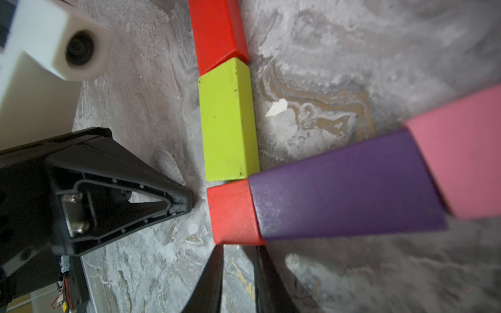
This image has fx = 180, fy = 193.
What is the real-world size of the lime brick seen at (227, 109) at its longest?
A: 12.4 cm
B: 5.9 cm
B
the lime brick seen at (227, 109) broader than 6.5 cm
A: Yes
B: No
B
